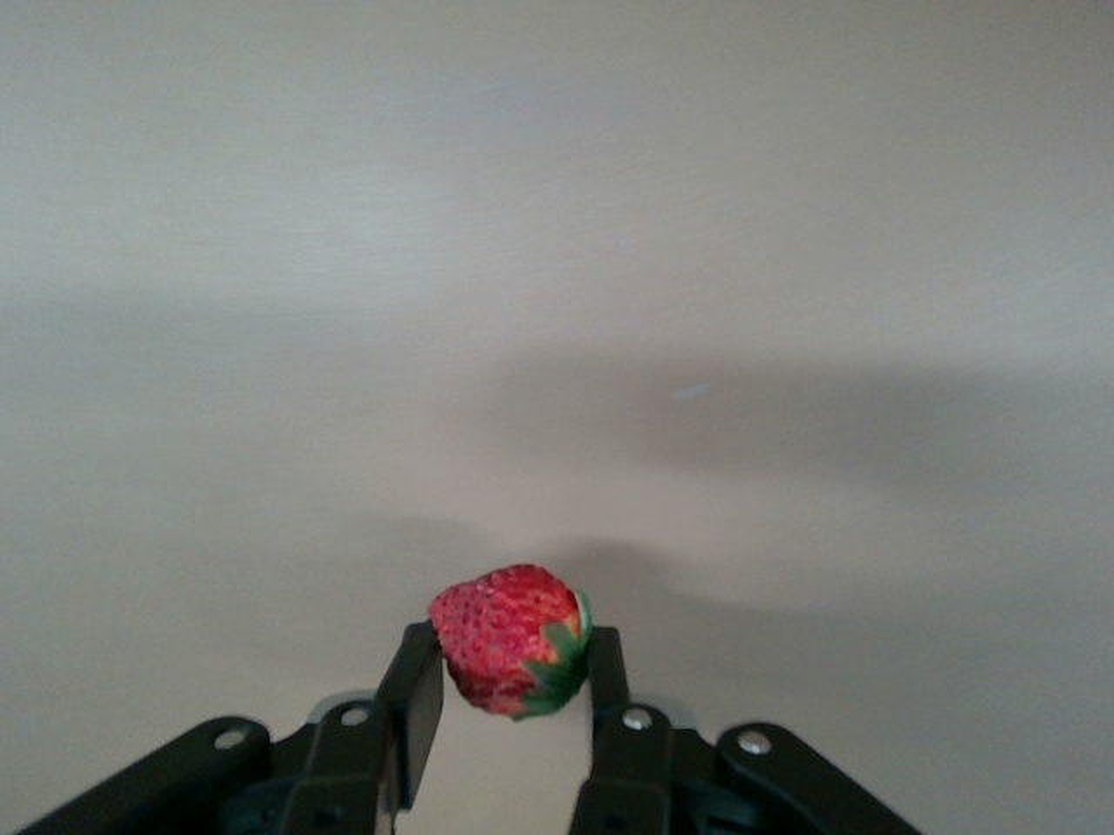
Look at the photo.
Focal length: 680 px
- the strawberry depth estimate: 5 in
